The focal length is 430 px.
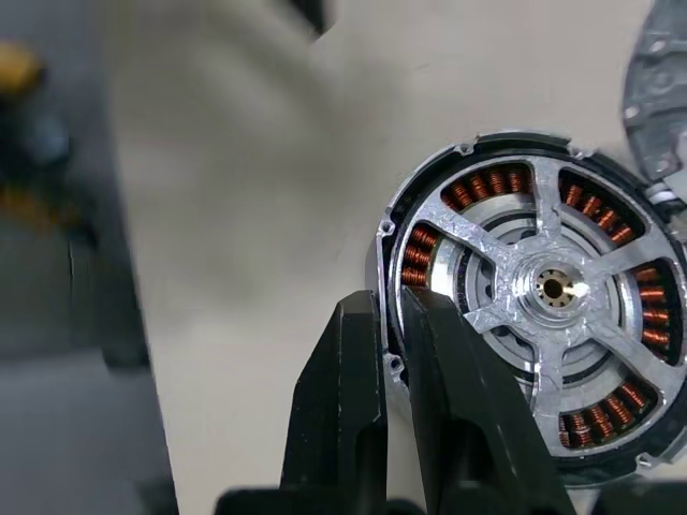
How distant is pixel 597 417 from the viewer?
0.380 feet

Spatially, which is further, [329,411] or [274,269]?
[274,269]

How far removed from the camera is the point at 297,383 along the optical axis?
7.2 centimetres

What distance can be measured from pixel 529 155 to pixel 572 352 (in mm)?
59

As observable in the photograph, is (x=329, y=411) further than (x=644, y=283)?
No

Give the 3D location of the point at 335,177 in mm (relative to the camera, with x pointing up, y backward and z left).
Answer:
(27, -143, 2)

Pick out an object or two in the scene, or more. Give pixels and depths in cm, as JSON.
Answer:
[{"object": "lid", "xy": [661, 101], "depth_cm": 13.1}, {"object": "motor housing", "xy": [536, 323], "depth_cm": 11.7}]

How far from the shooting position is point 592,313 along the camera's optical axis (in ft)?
0.385

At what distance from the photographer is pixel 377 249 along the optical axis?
0.409 ft

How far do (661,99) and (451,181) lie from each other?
72mm

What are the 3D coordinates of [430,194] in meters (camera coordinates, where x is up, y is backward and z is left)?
(0.018, -0.123, -0.026)

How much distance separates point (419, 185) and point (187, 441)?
101 mm

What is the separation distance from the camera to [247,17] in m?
0.149

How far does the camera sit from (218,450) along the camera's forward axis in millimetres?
120

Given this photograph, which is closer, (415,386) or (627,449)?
(415,386)

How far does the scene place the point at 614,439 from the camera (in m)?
0.115

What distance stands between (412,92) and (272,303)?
90mm

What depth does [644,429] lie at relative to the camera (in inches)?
4.49
